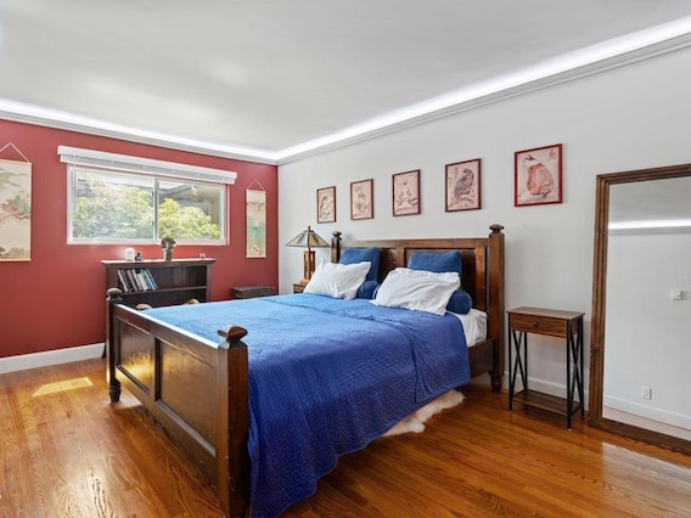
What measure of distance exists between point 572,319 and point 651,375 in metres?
0.56

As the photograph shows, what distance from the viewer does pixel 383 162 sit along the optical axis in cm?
416

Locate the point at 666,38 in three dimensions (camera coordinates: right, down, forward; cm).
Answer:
(198, -137, 245)

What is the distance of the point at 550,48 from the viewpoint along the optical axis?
263cm

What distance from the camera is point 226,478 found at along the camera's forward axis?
1.54 metres

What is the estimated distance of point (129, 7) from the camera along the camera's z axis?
6.85 feet

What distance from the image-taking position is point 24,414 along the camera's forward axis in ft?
8.74

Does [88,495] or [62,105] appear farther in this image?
[62,105]

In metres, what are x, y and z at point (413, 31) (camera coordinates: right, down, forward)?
(0.41, -1.40, 2.40)

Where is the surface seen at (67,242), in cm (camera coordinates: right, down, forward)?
(-280, -17, 388)

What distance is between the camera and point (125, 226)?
4.31 m

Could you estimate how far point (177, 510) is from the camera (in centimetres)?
171

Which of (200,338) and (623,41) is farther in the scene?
(623,41)

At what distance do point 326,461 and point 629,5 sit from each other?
2874 millimetres

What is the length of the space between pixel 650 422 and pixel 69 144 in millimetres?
5321

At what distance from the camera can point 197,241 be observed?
4817mm

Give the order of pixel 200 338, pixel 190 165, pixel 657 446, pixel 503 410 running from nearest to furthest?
pixel 200 338, pixel 657 446, pixel 503 410, pixel 190 165

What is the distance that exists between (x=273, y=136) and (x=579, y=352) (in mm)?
3715

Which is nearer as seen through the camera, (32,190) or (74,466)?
(74,466)

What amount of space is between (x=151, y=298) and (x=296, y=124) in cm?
250

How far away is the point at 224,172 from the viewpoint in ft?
16.4

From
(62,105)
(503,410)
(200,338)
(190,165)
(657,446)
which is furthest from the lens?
(190,165)

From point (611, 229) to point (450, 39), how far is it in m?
1.64
